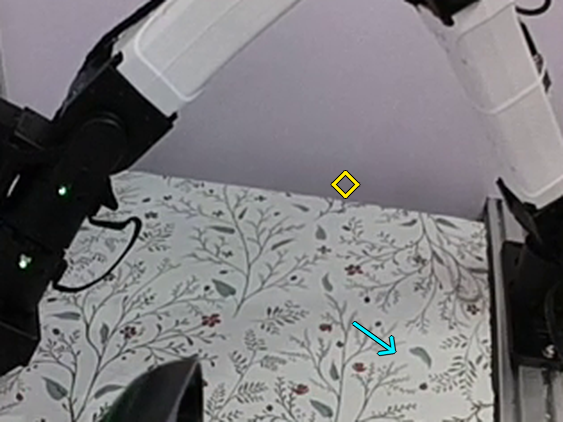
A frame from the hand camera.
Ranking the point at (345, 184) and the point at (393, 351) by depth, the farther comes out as the point at (345, 184).
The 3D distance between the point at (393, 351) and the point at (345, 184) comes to 12.9 inches.
